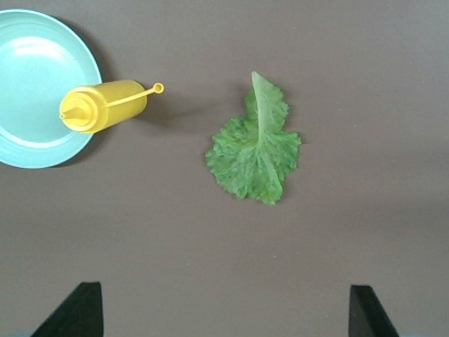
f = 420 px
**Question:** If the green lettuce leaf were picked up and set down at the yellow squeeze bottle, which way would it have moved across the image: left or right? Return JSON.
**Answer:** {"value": "left"}

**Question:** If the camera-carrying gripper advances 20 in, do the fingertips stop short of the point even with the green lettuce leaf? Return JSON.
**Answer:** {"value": false}

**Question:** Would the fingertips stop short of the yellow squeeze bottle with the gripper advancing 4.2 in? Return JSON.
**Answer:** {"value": true}

